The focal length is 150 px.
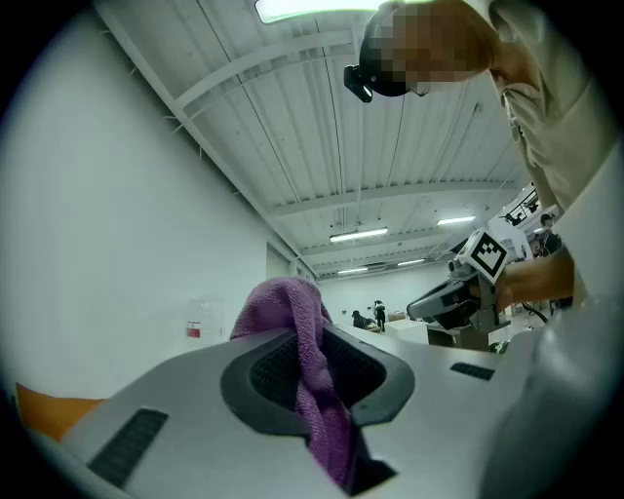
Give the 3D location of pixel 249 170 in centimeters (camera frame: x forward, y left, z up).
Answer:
(180.9, 86.3, 112.1)

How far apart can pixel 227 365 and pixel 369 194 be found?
261.5 cm

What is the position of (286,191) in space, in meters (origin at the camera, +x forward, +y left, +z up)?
(2.270, 0.405, 0.957)

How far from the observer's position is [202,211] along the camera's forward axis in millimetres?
1313

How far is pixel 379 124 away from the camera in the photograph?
1319mm

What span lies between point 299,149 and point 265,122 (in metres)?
0.527

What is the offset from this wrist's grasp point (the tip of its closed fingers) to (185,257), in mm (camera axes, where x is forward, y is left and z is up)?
(951, 1108, -11)

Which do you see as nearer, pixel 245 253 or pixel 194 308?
pixel 194 308

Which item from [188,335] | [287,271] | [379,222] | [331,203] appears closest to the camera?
[188,335]

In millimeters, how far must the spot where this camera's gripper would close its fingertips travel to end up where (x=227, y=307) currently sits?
1741

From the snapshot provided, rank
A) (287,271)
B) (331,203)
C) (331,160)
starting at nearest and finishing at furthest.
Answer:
(331,160) → (331,203) → (287,271)

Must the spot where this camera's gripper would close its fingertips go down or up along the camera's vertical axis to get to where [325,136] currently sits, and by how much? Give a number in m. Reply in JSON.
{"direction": "up", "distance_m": 1.407}

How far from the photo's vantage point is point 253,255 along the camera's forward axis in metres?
2.221

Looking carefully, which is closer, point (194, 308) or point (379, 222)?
point (194, 308)

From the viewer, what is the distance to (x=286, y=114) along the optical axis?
1.214 metres

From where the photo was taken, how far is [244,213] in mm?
2130

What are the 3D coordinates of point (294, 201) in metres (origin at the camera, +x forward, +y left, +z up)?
(2.501, 0.286, 0.867)

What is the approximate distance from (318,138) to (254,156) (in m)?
0.825

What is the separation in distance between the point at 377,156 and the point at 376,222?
1.785 m

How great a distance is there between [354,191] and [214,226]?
7.077ft

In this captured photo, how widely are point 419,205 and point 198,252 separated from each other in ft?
12.734

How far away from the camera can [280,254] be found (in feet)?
12.719

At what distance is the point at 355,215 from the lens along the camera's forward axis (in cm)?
299.2

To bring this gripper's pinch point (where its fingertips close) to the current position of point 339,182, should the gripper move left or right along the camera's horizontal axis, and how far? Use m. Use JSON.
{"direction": "right", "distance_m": 0.444}

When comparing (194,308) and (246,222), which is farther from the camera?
(246,222)

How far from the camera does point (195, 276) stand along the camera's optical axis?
1.130 meters

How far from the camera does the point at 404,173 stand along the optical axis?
1994 millimetres
